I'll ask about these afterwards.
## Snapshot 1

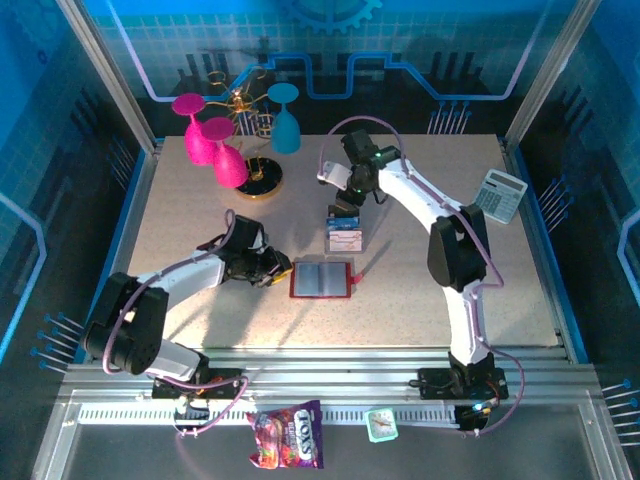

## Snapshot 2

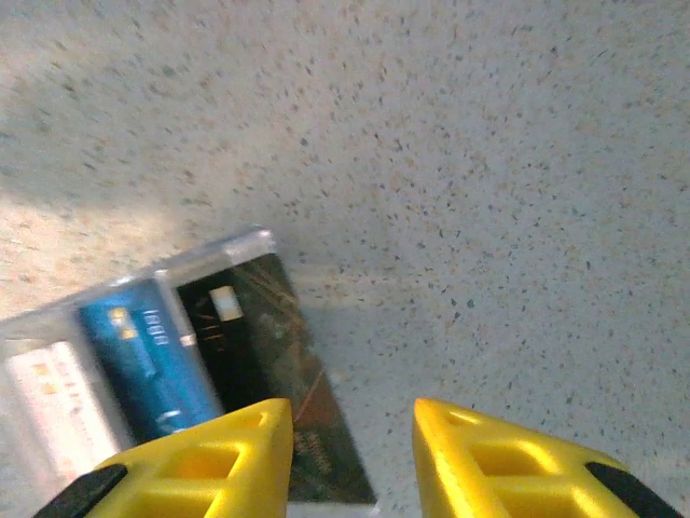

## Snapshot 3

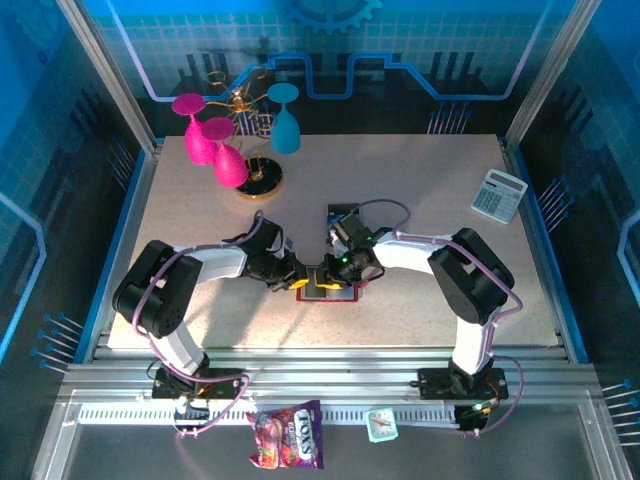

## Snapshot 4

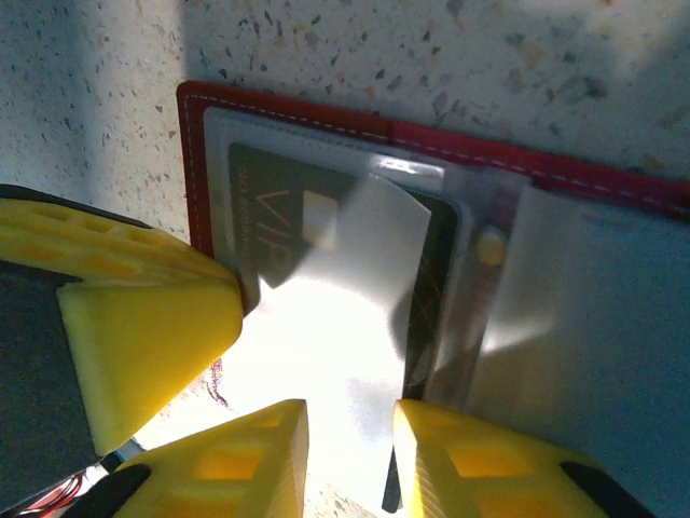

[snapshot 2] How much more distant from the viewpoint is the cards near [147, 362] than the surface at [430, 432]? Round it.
It's 6 cm deeper.
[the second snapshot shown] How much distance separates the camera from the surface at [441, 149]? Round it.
The camera is 20 cm from the surface at [441, 149].
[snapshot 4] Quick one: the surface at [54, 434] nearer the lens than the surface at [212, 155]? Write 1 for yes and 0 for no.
1
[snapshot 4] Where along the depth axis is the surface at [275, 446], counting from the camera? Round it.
The camera is 7 cm from the surface at [275, 446].
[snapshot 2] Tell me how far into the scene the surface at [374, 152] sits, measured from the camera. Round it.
Close to 19 cm.
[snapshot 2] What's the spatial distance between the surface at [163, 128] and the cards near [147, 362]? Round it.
Around 10 cm.
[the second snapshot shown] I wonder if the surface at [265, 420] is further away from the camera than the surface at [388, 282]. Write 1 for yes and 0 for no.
0
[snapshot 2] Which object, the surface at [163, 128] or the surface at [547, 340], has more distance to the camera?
The surface at [547, 340] is deeper.
